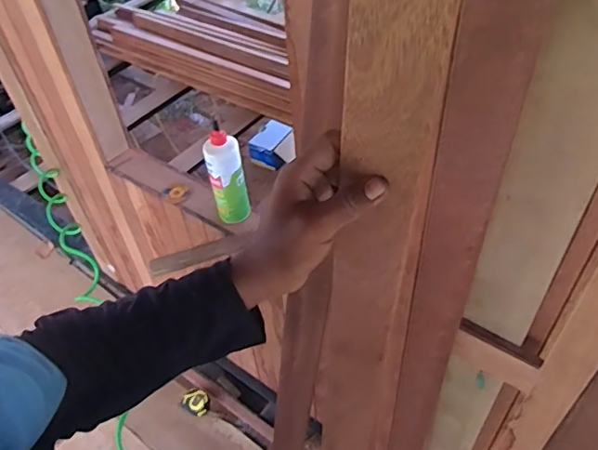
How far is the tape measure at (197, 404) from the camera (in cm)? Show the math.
Opposite edges: (180, 402), (209, 402)
Actual size ≈ 9.0 cm
Apparent size = 209 - 180 = 29 px
Focal length ≈ 520 px
Depth = focal length · actual size / apparent size = 520 · 9.0 / 29 = 161.4 cm
